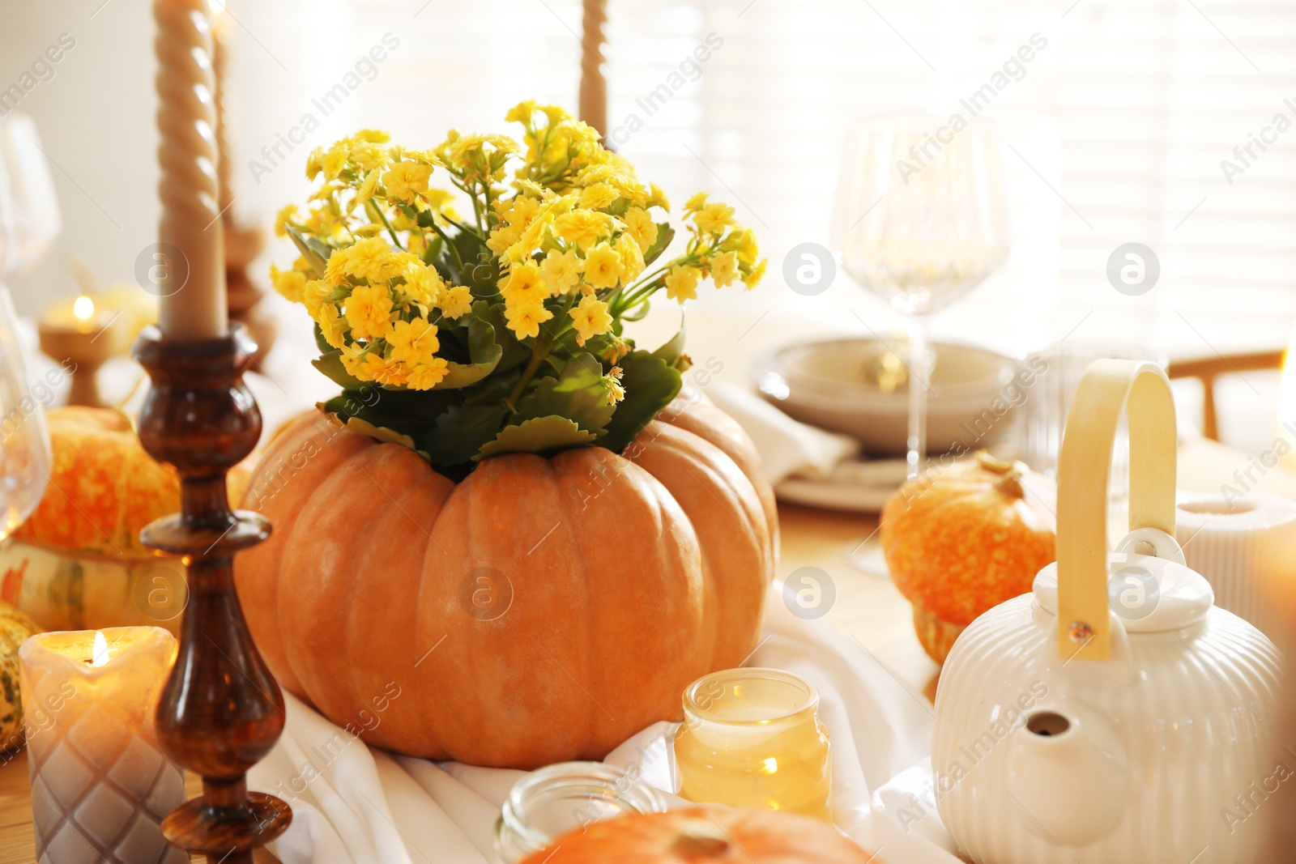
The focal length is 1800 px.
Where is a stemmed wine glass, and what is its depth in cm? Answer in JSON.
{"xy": [922, 227], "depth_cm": 107.1}
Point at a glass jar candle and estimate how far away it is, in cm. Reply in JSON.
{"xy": [755, 742], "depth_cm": 72.5}
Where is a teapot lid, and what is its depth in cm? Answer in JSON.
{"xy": [1142, 592], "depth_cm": 71.3}
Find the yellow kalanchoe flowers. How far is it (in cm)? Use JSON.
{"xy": [499, 285], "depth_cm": 77.6}
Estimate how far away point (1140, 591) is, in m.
0.71
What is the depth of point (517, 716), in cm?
80.5
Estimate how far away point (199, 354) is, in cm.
63.3
